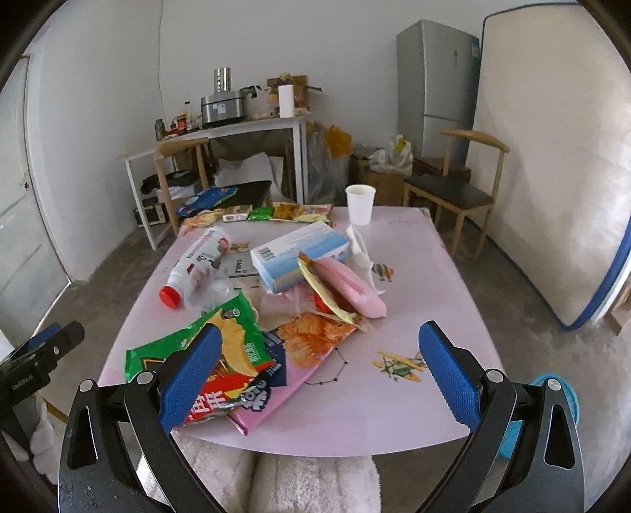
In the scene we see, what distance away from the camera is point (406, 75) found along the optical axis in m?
1.540

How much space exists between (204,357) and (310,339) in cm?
20.2

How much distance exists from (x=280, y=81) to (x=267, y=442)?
226.2 cm

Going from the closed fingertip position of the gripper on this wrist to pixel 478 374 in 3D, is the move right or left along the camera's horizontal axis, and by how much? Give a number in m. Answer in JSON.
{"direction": "right", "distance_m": 0.053}

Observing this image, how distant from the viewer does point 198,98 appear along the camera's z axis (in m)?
1.820

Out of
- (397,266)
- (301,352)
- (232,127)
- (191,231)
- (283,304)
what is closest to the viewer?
(301,352)

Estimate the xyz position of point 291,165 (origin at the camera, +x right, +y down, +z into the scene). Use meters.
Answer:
(-0.237, -0.718, 1.733)

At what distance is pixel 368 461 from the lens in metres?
0.163

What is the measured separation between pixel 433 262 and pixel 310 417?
1.122 ft

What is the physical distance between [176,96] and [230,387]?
2.844 metres

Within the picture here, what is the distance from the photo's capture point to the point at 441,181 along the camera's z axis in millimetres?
1082

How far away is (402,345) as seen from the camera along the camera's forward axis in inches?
10.85

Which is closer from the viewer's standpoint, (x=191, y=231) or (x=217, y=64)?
(x=191, y=231)

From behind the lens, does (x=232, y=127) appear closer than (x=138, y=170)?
Yes

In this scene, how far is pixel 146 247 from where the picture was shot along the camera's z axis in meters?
1.449

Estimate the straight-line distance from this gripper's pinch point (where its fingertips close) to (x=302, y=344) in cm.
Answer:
15.7

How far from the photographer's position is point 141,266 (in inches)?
49.49

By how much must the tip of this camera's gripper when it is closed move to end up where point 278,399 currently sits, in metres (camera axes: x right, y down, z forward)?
(-0.047, 0.110, 0.091)

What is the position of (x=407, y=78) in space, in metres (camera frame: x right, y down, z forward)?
(0.724, -1.554, 1.544)

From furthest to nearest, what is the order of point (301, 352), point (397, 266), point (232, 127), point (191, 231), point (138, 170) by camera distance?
point (138, 170), point (232, 127), point (191, 231), point (397, 266), point (301, 352)

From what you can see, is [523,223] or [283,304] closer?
[283,304]

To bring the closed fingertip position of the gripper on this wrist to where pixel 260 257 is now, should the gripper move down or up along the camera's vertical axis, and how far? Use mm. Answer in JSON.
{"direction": "up", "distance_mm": 39}

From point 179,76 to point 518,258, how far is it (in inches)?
130.24

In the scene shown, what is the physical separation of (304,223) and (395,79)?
2113mm

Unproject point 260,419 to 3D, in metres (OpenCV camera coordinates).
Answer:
(-0.063, 0.162, 0.202)

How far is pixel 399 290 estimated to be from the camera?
360 millimetres

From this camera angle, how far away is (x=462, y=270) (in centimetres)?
110.3
